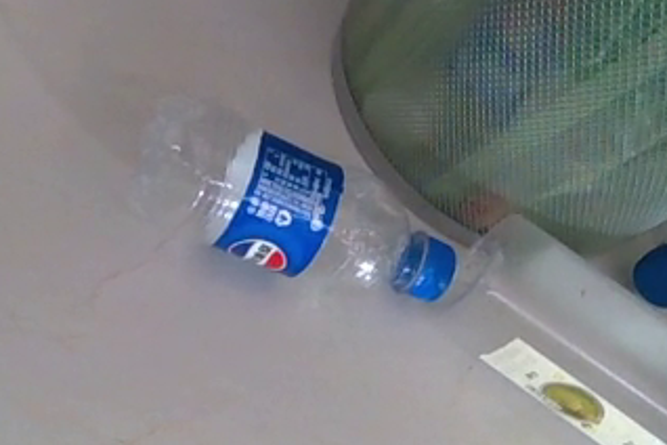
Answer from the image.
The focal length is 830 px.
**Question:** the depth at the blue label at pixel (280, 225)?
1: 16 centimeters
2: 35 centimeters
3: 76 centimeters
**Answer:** 2

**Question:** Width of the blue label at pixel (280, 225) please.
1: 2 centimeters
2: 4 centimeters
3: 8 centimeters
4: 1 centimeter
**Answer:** 2

